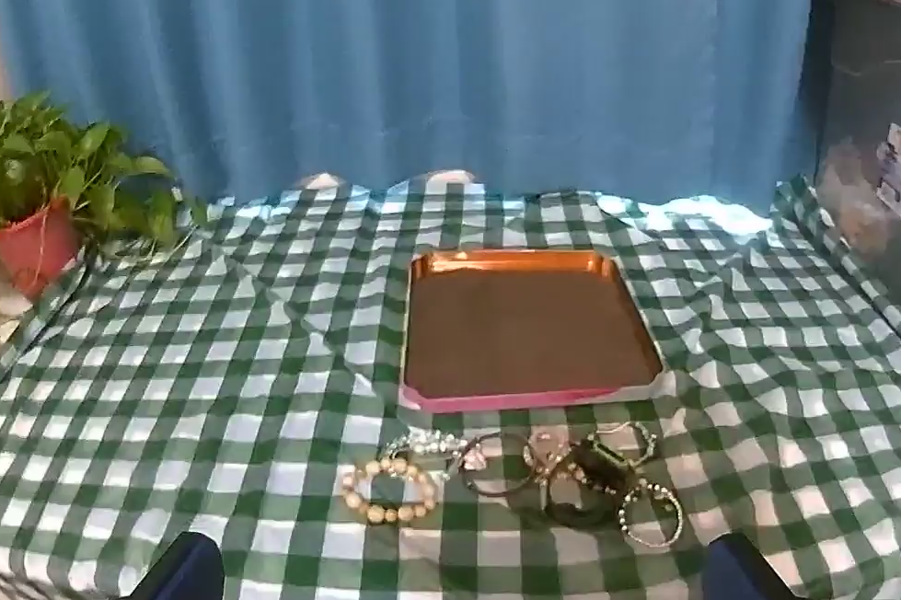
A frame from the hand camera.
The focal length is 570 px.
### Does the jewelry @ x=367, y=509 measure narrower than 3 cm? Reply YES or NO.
NO

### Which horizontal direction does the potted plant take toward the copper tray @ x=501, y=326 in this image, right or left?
right

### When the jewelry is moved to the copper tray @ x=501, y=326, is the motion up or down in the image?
up

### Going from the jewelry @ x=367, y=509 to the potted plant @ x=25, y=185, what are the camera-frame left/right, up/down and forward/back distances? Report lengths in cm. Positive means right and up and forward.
[-51.5, +35.6, +14.3]

